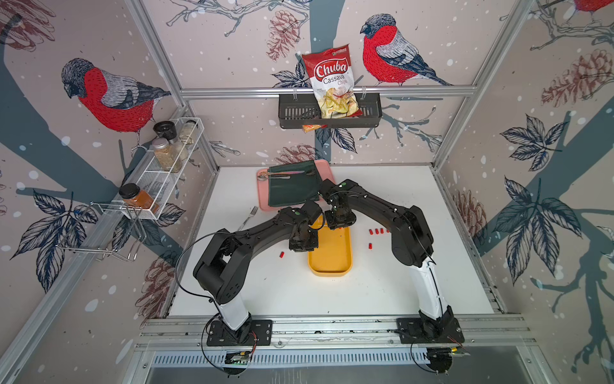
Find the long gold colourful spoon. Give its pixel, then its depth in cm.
(263, 172), 120.7 cm
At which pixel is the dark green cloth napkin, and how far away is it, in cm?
(280, 190), 112.2 cm
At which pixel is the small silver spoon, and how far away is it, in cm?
(261, 177), 116.6 cm
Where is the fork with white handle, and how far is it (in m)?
(253, 212), 1.052 m
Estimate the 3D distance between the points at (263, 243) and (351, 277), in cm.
47.4
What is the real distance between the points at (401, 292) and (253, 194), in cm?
74.8
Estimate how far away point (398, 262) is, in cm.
60.4
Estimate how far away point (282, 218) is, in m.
0.635
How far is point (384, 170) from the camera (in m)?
1.212
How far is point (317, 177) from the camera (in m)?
1.175
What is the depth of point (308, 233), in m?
0.766
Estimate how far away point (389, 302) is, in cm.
82.0
